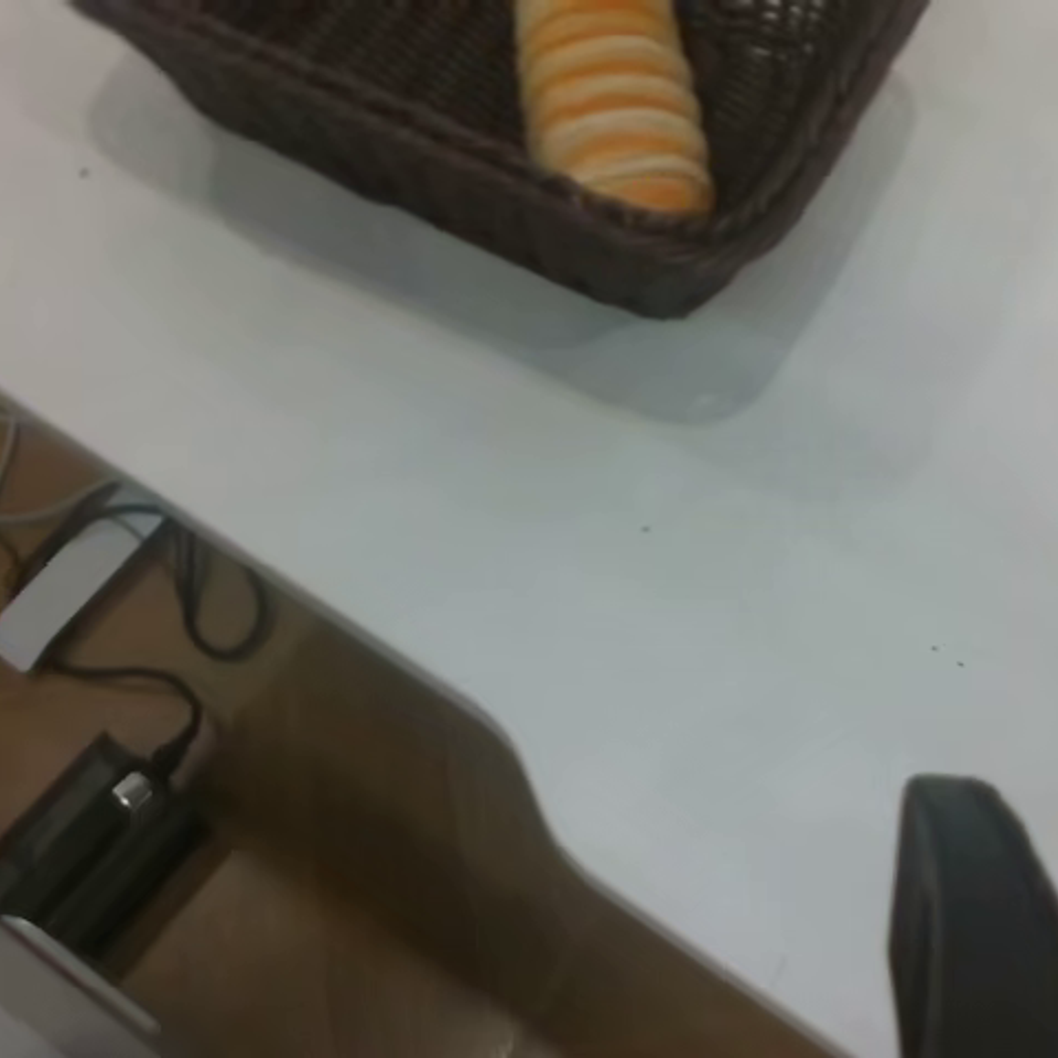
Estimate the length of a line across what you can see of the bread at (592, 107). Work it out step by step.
True size ≈ 6.2 cm
Opposite edges: (526, 114), (695, 98)
Size in pixels = sqrt((695 - 526)^2 + (114 - 98)^2) = 170 px
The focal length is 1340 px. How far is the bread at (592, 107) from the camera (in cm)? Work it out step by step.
Depth = focal length * true size / size in pixels = 1340 * 6.2 / 170 = 48.9 cm
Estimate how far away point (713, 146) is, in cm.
53.0
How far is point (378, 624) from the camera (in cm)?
45.2
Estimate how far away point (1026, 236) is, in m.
0.520
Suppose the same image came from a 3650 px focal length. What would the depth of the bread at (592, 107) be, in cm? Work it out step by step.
Depth = focal length * true size / size in pixels = 3650 * 6.2 / 170 = 133.1 cm
